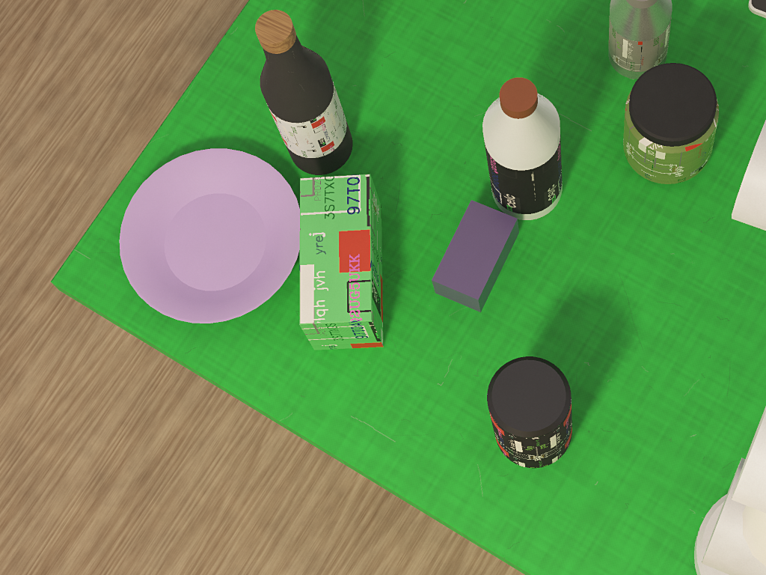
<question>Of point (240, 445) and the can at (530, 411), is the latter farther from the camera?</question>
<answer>No.</answer>
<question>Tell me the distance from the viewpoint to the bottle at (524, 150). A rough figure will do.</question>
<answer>Approx. 1.2 m.</answer>
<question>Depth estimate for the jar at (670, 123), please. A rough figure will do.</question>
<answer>Approx. 1.3 m.</answer>
